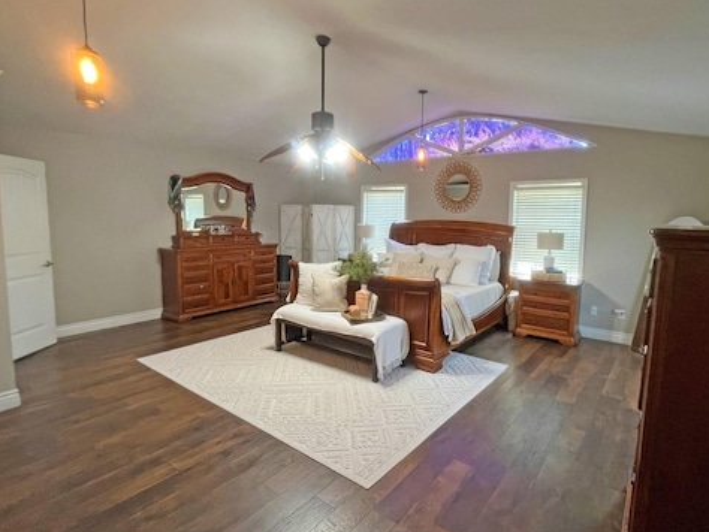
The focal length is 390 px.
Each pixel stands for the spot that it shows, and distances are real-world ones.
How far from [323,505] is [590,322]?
13.9 ft

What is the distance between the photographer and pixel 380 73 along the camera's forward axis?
4.19 metres

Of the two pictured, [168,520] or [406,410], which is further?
[406,410]

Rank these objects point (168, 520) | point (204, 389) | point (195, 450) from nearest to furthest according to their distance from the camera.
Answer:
point (168, 520) < point (195, 450) < point (204, 389)

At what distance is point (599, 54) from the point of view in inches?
88.5

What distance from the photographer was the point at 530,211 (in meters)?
5.22

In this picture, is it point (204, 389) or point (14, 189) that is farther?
point (14, 189)

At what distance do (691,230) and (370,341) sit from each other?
272 centimetres

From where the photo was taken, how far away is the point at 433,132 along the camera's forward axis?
19.9ft

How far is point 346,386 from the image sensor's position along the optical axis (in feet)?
11.3

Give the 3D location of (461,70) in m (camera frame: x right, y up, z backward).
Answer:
(0.95, 1.71, -3.38)

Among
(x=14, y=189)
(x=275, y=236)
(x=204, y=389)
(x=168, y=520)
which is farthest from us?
(x=275, y=236)

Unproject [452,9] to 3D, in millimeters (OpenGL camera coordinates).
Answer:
(559, 1446, -2172)

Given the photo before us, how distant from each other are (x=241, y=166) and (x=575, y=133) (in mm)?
5012

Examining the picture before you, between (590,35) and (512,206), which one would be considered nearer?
(590,35)

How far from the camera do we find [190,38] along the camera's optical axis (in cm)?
336

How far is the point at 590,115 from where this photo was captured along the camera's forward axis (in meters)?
3.94

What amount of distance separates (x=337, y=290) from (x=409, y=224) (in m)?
2.40

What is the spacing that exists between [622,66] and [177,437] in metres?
3.76

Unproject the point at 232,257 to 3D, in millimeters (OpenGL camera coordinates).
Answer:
(-1840, 127, -6195)

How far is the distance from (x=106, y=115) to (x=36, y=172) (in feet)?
3.10

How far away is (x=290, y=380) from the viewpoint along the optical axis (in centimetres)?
361

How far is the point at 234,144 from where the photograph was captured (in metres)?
6.07
